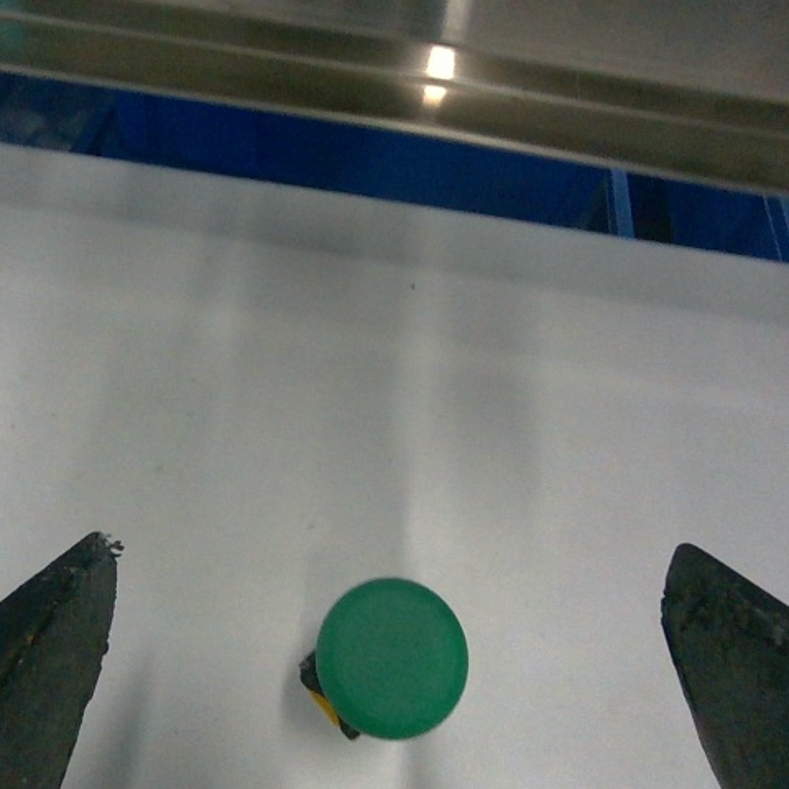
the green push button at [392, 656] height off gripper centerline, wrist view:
0.062 meters down.
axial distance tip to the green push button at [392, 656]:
0.031 meters.
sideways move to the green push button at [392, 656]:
0.007 meters right.
